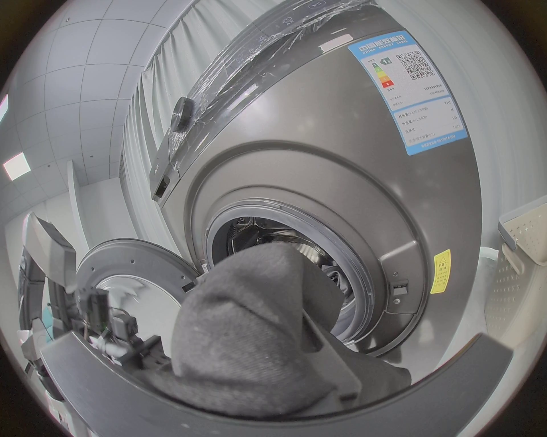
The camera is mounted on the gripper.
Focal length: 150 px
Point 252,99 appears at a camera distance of 13 centimeters.
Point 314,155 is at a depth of 13 centimeters.
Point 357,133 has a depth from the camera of 10 centimeters.
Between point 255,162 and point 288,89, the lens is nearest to point 288,89.
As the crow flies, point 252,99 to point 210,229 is 22 centimeters.
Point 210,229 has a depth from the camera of 26 centimeters.
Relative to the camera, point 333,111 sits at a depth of 10 centimeters.
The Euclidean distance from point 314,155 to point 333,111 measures 4 centimeters.
